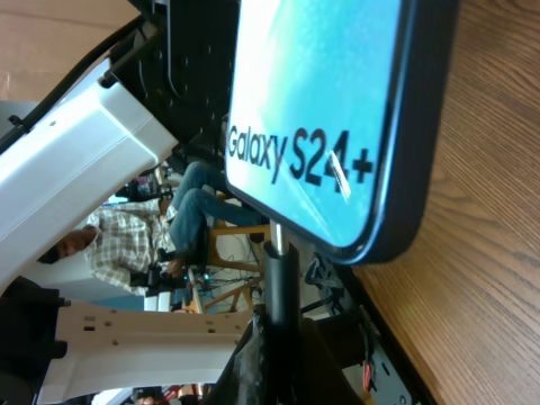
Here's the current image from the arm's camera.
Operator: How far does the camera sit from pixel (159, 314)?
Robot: Depth: 0.350 metres.
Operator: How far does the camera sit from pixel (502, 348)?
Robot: Depth: 0.305 metres.
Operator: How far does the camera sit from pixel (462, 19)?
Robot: Depth: 0.318 metres.
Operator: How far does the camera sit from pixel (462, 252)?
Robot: Depth: 0.336 metres.
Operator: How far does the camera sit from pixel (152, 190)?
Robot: Depth: 2.343 metres.
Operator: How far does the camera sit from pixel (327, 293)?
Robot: Depth: 0.514 metres.
